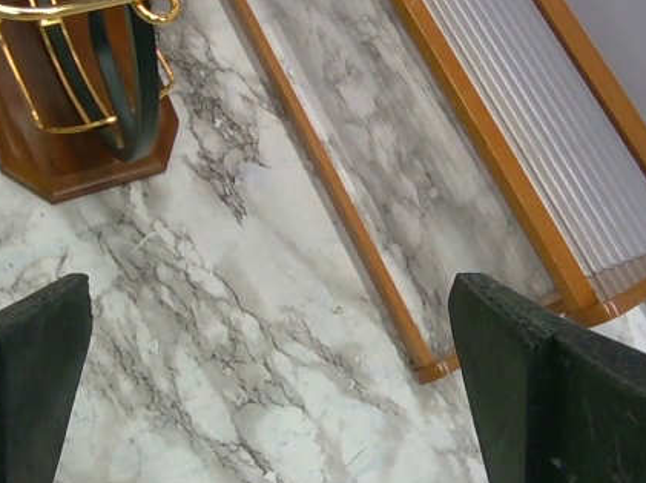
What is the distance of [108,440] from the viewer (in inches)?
15.75

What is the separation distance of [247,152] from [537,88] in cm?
23.1

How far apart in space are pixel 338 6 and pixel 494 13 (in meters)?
0.192

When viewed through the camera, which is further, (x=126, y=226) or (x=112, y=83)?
(x=126, y=226)

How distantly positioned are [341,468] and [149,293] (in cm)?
18.9

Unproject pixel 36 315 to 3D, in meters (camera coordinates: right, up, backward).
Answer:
(-0.055, -0.014, -0.114)

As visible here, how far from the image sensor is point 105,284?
43.1cm

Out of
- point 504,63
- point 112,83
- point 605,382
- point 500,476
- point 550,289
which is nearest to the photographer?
point 605,382

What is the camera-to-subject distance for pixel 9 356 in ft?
0.339

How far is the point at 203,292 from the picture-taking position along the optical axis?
45.3cm

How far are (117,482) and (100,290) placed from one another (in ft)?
0.422

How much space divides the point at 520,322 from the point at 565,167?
1.132ft

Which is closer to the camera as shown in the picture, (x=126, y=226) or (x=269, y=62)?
(x=126, y=226)

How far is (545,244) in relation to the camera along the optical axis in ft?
1.227

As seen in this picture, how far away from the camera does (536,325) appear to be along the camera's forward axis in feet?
0.351

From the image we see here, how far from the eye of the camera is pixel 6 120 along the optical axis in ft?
1.406

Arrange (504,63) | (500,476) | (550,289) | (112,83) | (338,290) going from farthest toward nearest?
(550,289) > (338,290) > (504,63) > (112,83) > (500,476)

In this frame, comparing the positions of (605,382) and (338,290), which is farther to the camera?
(338,290)

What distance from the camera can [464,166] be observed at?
0.577 m

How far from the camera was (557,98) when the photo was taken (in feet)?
1.441

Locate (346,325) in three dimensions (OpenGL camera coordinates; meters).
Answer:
(0.018, -0.066, -0.485)

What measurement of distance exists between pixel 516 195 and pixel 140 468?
0.301m

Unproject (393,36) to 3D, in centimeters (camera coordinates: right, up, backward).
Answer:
(7.1, 20.7, -60.1)
